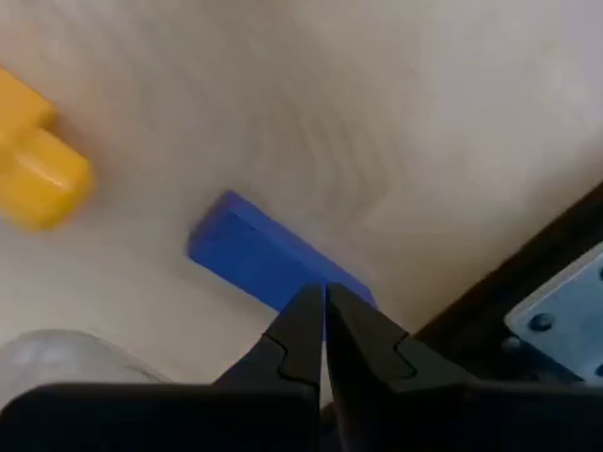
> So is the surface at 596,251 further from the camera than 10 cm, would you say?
yep
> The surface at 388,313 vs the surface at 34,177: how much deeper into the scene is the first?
8.3 cm
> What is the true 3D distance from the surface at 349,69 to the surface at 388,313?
10.7 cm
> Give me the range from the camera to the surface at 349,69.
12.5 cm
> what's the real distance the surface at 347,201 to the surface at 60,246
10.5 cm
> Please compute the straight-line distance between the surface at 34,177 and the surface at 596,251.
18.2 cm
